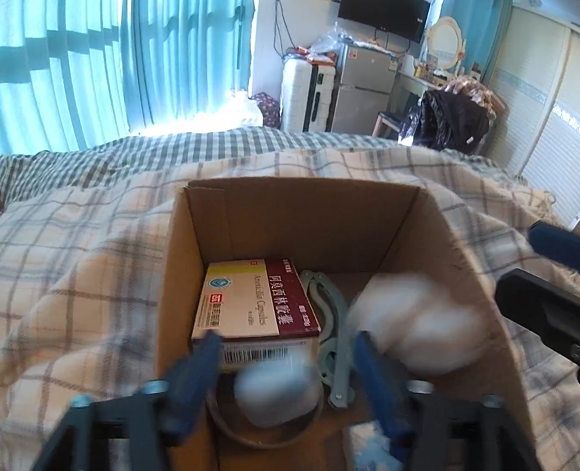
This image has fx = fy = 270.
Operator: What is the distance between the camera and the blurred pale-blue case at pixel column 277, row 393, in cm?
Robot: around 13.3cm
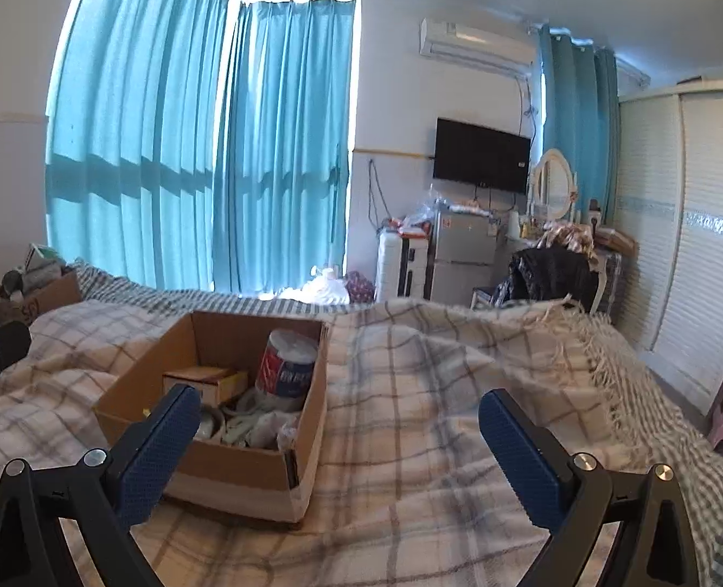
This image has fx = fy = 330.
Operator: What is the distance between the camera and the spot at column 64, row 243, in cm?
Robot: around 80.2cm
